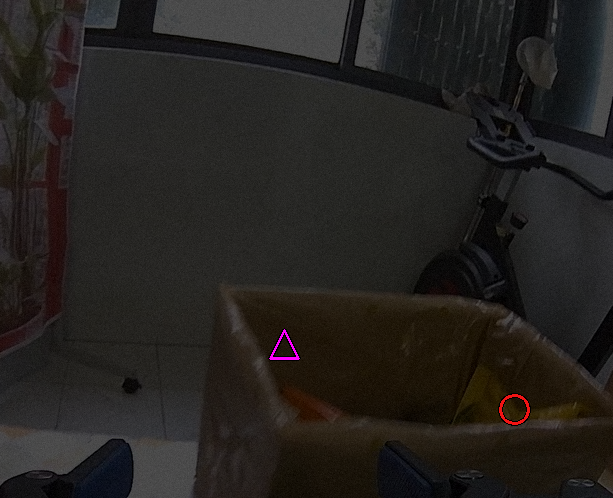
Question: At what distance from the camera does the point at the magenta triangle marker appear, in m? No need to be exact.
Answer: 0.4

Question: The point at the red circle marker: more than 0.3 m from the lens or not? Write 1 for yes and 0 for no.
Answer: 1

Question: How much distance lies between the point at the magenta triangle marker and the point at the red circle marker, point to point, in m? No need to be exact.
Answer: 0.2

